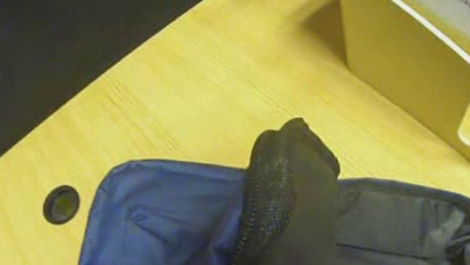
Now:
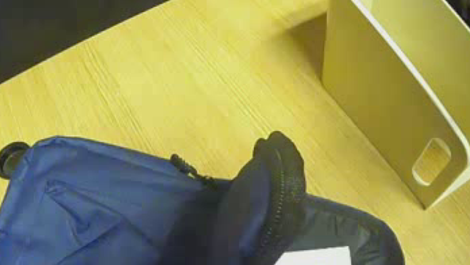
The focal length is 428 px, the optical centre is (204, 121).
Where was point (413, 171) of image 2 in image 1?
[460, 134]
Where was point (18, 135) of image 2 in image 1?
[60, 178]
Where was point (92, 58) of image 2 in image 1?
[116, 88]
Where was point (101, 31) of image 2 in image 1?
[118, 59]
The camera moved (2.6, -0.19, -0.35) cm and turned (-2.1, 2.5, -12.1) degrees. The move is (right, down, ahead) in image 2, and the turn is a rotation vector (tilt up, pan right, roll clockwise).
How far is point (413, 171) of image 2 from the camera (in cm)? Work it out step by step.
Same point in image 1: (460, 134)
Lens distortion: too large to triangulate
Depth ~ 40.0 cm
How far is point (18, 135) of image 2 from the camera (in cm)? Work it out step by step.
Same point in image 1: (60, 178)
Lens distortion: too large to triangulate
Depth ~ 53.0 cm
